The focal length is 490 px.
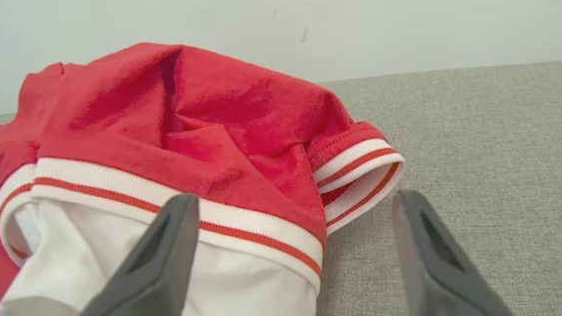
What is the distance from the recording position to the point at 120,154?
182 millimetres

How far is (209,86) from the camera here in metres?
0.22

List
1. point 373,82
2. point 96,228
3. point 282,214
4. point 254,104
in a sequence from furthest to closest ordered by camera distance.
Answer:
point 373,82, point 254,104, point 282,214, point 96,228

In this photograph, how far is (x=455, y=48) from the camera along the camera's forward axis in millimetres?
601

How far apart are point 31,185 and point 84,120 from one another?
1.34 inches

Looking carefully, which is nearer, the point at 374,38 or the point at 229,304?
the point at 229,304

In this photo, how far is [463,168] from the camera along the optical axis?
281mm

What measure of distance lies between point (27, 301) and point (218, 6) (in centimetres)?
55.8

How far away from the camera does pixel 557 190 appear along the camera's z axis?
0.25m

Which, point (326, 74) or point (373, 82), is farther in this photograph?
point (326, 74)

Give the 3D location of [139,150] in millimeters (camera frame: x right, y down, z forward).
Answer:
(-53, -3, 184)

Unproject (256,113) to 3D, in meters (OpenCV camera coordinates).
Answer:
(-0.011, -0.020, 0.219)

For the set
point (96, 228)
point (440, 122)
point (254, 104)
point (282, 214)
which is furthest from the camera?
point (440, 122)

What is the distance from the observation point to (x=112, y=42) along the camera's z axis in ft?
2.27

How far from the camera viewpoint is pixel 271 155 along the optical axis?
0.22m

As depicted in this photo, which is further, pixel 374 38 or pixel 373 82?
pixel 374 38

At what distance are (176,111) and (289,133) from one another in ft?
0.17

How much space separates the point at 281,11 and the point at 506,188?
17.28 inches

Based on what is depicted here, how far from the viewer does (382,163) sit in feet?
0.69

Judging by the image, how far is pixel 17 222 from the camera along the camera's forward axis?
0.559 feet

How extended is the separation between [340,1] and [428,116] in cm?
30.4

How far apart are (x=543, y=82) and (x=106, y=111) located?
0.33 metres

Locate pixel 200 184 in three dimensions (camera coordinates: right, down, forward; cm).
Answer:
(-3.0, 1.0, 18.4)
